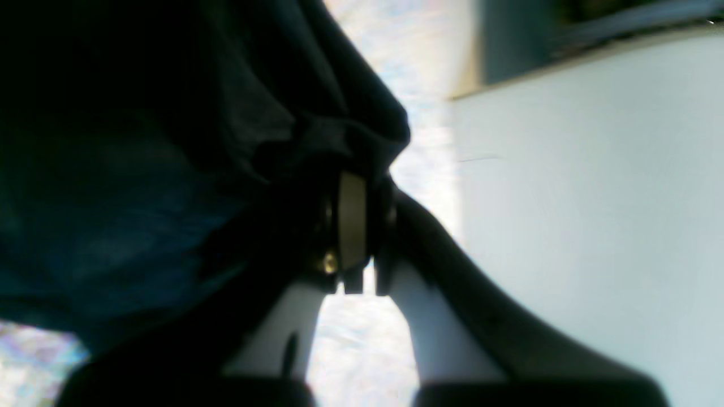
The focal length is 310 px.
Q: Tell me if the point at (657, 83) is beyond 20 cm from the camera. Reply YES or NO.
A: YES.
